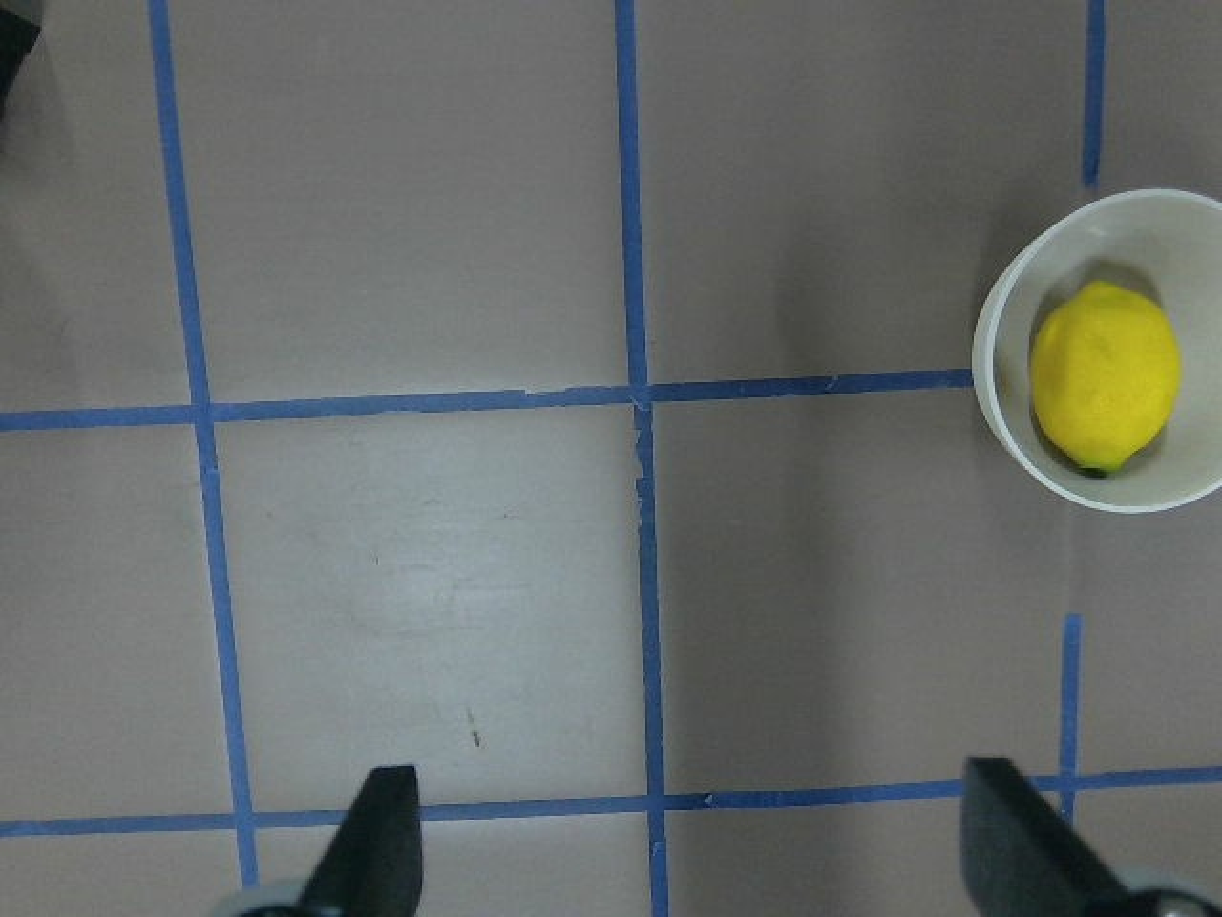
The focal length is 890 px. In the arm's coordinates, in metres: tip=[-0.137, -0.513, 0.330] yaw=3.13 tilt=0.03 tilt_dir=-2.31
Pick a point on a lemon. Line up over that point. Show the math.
Lemon: at (1104, 375)
Going straight down, the gripper lands at: (630, 512)
Offset right in the picture ≈ 0.225 m
Offset up in the picture ≈ 0.070 m
Picture right, in the arm's axes = (cos(yaw), sin(yaw)) = (cos(3.13), sin(3.13)) = (-1.000, 0.012)
Picture up, in the arm's axes = (-sin(yaw), cos(yaw)) = (-0.012, -1.000)
Move = offset right · picture right + offset up · picture up = 0.225 · (-1.000, 0.012) + 0.070 · (-0.012, -1.000) = (-0.226, -0.067) m
Goal = tip + move = (-0.137, -0.513) + (-0.226, -0.067) = (-0.363, -0.580) m
Distance to move = √((-0.226)² + (-0.067)²) = 0.236 m
Already lined up (within 0.02 m)? 0.236 ≥ 0.02, so no
